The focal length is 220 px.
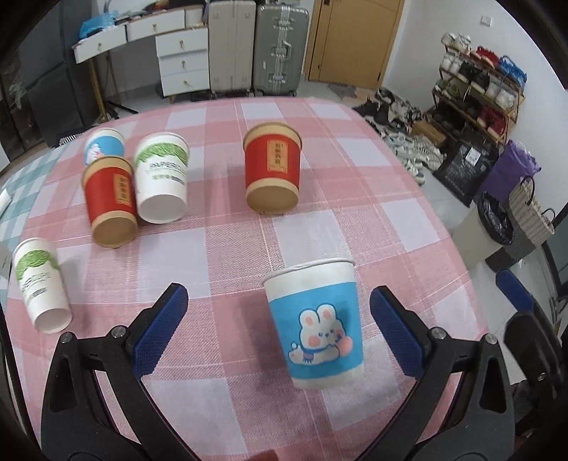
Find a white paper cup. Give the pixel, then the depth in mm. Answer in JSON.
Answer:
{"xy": [162, 177], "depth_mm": 187}

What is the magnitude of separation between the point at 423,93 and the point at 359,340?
239.3cm

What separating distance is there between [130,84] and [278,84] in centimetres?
136.9

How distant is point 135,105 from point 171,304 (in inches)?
77.36

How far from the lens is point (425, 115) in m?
1.399

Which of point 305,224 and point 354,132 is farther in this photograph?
point 354,132

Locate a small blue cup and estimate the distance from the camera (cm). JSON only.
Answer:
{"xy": [103, 145], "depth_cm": 20.7}

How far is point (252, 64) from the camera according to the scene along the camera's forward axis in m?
1.213

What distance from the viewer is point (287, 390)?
14.0cm

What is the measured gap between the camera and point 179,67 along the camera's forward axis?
107.9 centimetres

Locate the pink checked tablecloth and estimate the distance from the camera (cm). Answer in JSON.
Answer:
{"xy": [220, 255], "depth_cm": 20.6}

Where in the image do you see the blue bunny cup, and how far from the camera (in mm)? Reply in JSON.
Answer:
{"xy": [315, 319], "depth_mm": 122}

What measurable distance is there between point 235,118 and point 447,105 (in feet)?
5.996

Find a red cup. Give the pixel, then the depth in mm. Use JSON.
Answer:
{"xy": [271, 170], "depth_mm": 202}

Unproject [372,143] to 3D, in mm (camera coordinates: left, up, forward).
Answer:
(-178, 151, 365)

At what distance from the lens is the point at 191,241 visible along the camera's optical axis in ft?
0.695

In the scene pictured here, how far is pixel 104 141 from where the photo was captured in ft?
0.686

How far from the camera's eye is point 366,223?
24.8 centimetres

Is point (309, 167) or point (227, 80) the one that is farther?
point (227, 80)

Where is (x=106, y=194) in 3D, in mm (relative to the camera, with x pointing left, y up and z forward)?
(172, 28, 167)

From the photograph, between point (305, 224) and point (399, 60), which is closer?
point (305, 224)

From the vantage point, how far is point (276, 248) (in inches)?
8.59
